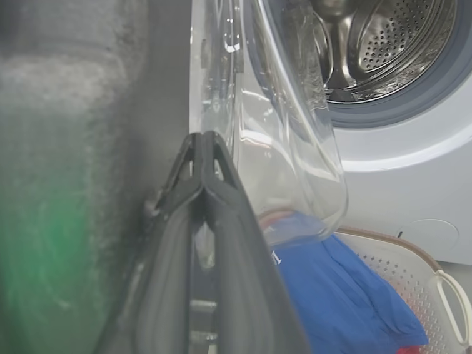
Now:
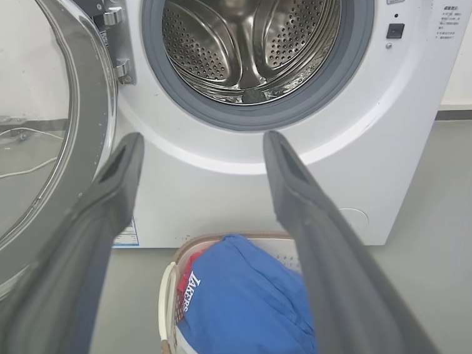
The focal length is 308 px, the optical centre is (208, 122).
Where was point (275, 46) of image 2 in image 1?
[371, 49]
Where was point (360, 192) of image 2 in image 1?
[454, 205]
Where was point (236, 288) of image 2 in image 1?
[315, 273]
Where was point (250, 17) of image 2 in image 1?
[348, 18]
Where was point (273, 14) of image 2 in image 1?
[373, 16]
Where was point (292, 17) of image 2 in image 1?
[393, 20]
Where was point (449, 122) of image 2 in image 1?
out of view
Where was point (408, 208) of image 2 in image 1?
out of view
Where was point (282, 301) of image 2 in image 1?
[359, 295]
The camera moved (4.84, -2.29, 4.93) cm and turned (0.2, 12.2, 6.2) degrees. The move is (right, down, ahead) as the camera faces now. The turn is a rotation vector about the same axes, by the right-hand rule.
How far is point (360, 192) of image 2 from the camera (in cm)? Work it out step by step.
Match in image 1: (454, 205)
Lens distortion: too large to triangulate
Depth by eye ≈ 57.7 cm
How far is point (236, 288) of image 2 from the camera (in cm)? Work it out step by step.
Match in image 1: (315, 273)
Lens distortion: small
Corrected for the turn = (315, 273) rotated by (-0.2, -12.2, -6.2) degrees = (260, 258)
Parallax in y = 258 - 288 = -30 px
Pixels from centre = 258 - 122 = 136 px
Depth = (focal length · move down - pixels from centre · move ahead) / parallax = (308 · (-2.29) - 136 · 4.93) / (-30) = (-705.32 - 670.48) / (-30) = -1375.8 / (-30) = 45.9 cm
